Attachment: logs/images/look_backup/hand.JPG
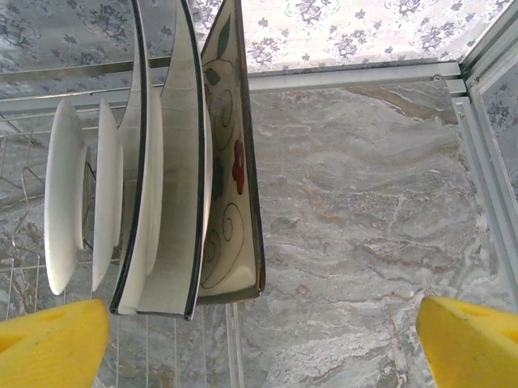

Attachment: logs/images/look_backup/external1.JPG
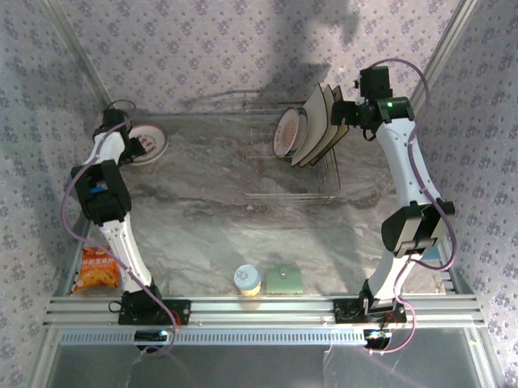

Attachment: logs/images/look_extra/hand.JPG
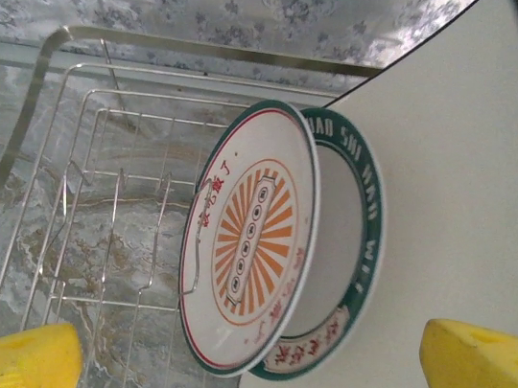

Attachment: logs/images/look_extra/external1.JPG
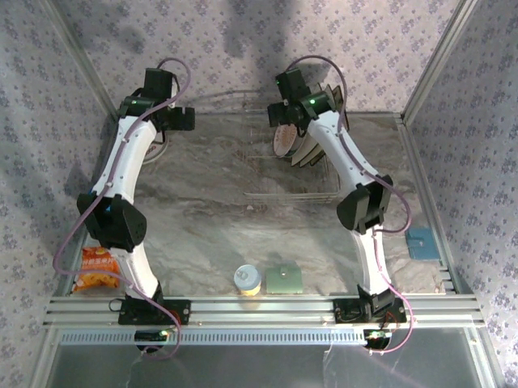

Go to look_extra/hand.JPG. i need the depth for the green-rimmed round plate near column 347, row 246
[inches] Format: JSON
{"value_in": 8.3}
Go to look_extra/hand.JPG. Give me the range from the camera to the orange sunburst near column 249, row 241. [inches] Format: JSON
{"value_in": 9.8}
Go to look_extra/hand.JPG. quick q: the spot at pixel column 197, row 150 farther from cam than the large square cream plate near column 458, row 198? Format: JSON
{"value": true}
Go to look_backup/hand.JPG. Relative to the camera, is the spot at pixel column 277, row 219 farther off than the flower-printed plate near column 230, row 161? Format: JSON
{"value": true}
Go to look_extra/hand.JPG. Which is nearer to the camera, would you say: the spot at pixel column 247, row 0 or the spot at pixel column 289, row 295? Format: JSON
{"value": "spot at pixel column 289, row 295"}
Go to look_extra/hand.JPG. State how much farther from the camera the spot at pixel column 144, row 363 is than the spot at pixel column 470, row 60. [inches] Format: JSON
{"value_in": 4.7}
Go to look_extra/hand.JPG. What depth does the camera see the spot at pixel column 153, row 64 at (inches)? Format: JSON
{"value_in": 16.1}
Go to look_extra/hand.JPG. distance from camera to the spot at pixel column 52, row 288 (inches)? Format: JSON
{"value_in": 12.3}
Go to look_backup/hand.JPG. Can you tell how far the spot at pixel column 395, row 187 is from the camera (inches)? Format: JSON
{"value_in": 15.5}
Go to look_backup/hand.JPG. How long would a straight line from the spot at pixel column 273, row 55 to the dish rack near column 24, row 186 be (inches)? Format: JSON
{"value_in": 14.5}
